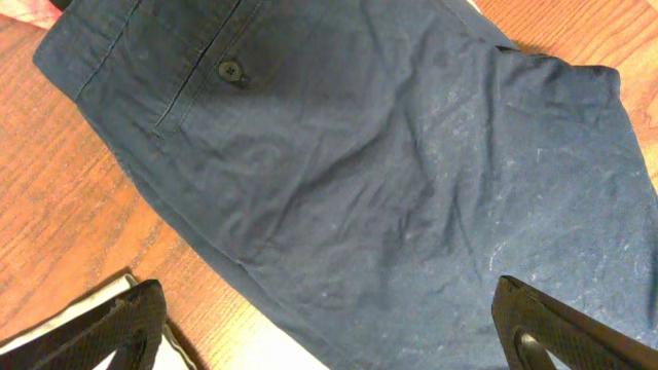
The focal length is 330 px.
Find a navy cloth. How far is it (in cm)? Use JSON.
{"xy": [391, 154], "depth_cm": 24.8}
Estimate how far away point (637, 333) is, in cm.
26.4
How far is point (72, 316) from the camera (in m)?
0.251
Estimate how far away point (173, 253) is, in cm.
25.7
